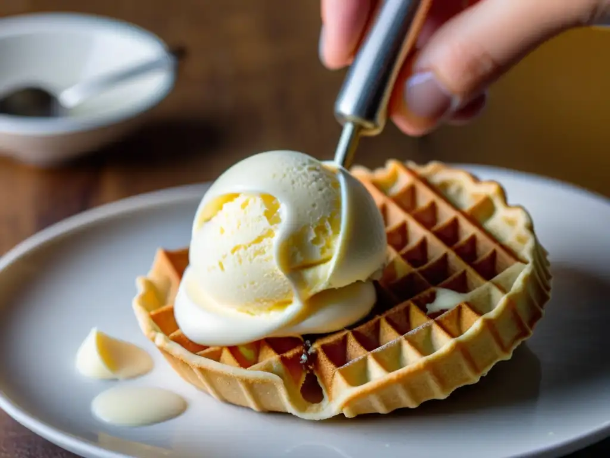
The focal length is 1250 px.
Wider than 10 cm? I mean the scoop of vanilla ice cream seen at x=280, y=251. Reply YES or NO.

NO

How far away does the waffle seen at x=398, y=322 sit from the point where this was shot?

33.6 cm

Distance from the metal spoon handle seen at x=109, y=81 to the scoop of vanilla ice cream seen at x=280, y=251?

21.8 cm

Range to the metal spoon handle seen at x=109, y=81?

52.1 cm

